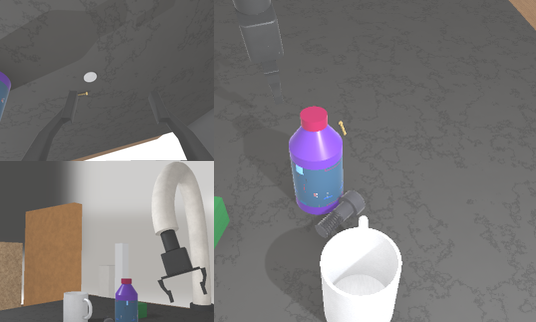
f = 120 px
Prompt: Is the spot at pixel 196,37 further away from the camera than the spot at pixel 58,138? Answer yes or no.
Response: No.

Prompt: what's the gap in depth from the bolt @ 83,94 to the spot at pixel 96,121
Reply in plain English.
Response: 117 mm more distance.

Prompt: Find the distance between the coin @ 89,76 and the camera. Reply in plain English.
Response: The camera is 225 mm from the coin @ 89,76.

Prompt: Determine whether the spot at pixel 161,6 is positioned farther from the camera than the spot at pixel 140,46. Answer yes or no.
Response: No.

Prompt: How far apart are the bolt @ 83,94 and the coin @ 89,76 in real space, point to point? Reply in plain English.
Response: Somewhere around 47 mm.

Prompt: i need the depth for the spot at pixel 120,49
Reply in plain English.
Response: About 205 mm.

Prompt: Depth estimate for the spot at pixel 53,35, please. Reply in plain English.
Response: Looks like 156 mm.

